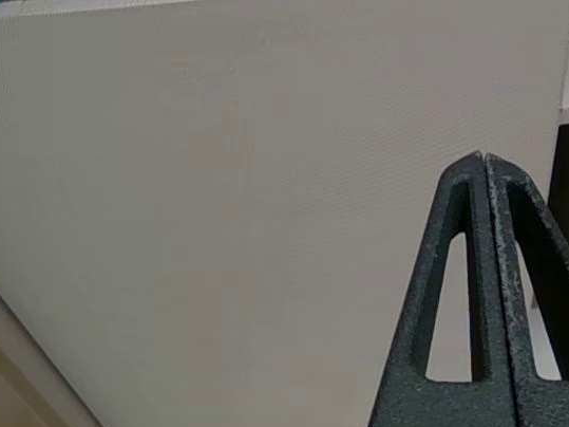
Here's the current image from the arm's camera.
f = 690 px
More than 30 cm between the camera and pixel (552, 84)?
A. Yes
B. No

A.

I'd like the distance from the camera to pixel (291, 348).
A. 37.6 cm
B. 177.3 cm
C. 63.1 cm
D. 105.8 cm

C.

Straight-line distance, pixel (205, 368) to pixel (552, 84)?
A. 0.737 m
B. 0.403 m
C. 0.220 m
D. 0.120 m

B.

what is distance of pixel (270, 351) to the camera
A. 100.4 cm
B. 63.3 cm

B.

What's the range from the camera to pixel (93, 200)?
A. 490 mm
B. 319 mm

A.

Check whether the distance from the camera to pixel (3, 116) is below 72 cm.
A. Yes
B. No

A.

